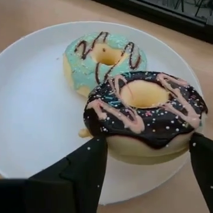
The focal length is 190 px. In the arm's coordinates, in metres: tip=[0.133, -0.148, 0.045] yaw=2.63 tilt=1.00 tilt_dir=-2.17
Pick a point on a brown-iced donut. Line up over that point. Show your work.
Brown-iced donut: pixel (143, 115)
Going straight down, the gripper lands at: (148, 140)
Gap right in the image ≈ -0.006 m
Gap up in the image ≈ 0.006 m
Image right, in the arm's axes = (cos(yaw), sin(yaw)) = (cos(2.63), sin(2.63)) = (-0.872, 0.490)
Image up, in the arm's axes = (-sin(yaw), cos(yaw)) = (-0.490, -0.872)
Move = gap right * image right + gap up * image up = -0.006 * (-0.872, 0.490) + 0.006 * (-0.490, -0.872) = (0.002, -0.008) m
New position = tip + move = (0.133, -0.148) + (0.002, -0.008) = (0.135, -0.156) m
Length of the move = sqrt(0.002^2 + (-0.008)^2) = 0.008 m
Lined up before the move (within 0.02 m)? 0.008 < 0.02, so yes
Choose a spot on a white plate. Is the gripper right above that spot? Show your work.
White plate: pixel (22, 106)
Going straight down, the gripper lands at: (148, 140)
Gap right in the image ≈ -0.099 m
Gap up in the image ≈ 0.049 m
Image right, in the arm's axes = (cos(yaw), sin(yaw)) = (cos(2.63), sin(2.63)) = (-0.872, 0.490)
Image up, in the arm's axes = (-sin(yaw), cos(yaw)) = (-0.490, -0.872)
Move = gap right * image right + gap up * image up = -0.099 * (-0.872, 0.490) + 0.049 * (-0.490, -0.872) = (0.062, -0.091) m
New position = tip + move = (0.133, -0.148) + (0.062, -0.091) = (0.195, -0.239) m
Length of the move = sqrt(0.062^2 + (-0.091)^2) = 0.110 m
Lined up (within 0.02 m)? 0.110 >= 0.02, so no
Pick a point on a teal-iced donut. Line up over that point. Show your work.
Teal-iced donut: pixel (102, 59)
Going straight down, the gripper lands at: (148, 140)
Gap right in the image ≈ -0.034 m
Gap up in the image ≈ 0.104 m
Image right, in the arm's axes = (cos(yaw), sin(yaw)) = (cos(2.63), sin(2.63)) = (-0.872, 0.490)
Image up, in the arm's axes = (-sin(yaw), cos(yaw)) = (-0.490, -0.872)
Move = gap right * image right + gap up * image up = -0.034 * (-0.872, 0.490) + 0.104 * (-0.490, -0.872) = (-0.021, -0.107) m
New position = tip + move = (0.133, -0.148) + (-0.021, -0.107) = (0.112, -0.255) m
Length of the move = sqrt((-0.021)^2 + (-0.107)^2) = 0.109 m
Lined up before the move (within 0.02 m)? 0.109 >= 0.02, so no
